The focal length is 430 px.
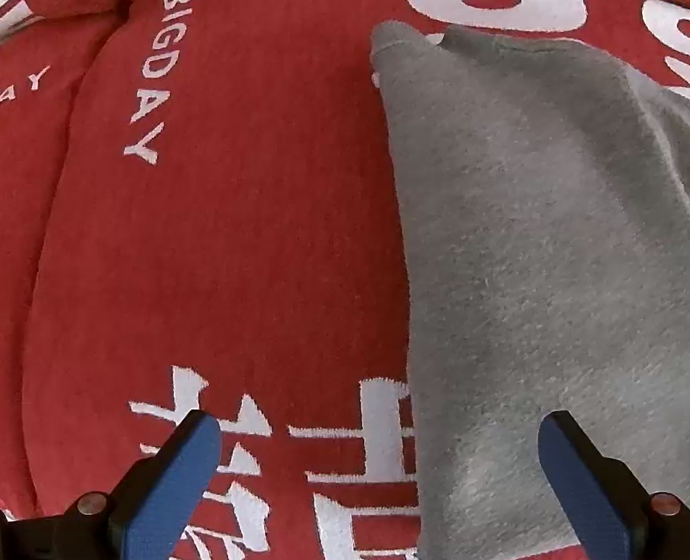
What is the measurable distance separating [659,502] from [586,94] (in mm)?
197

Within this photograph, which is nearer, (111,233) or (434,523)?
(434,523)

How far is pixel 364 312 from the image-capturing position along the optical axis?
221 millimetres

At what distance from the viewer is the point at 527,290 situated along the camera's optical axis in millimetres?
161

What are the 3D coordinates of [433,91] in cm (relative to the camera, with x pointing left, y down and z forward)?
(-4.2, -9.2, 19.1)

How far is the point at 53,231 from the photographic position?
0.924 feet

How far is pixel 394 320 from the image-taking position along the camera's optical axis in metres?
0.22

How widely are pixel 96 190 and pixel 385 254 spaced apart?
0.705ft

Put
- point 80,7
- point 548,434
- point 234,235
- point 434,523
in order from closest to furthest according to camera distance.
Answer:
1. point 548,434
2. point 434,523
3. point 234,235
4. point 80,7

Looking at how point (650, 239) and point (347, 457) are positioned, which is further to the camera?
point (347, 457)

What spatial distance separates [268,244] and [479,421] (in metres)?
0.14

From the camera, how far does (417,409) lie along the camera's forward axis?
17.1cm

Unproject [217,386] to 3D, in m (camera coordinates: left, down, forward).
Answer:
(0.071, 0.058, 0.224)

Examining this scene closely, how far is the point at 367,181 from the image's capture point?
235 millimetres

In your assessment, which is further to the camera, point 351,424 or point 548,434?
point 351,424

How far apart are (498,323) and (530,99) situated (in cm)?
11.7

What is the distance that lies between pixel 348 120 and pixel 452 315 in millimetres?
142

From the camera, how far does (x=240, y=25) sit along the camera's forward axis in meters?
0.28

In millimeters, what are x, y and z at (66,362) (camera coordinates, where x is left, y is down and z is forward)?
(196, 55, 251)

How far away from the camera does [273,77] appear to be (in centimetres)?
26.1

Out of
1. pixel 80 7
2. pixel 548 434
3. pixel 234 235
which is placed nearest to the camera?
pixel 548 434

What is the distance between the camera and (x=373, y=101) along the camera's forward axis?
0.808 feet

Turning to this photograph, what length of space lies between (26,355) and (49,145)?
0.596ft
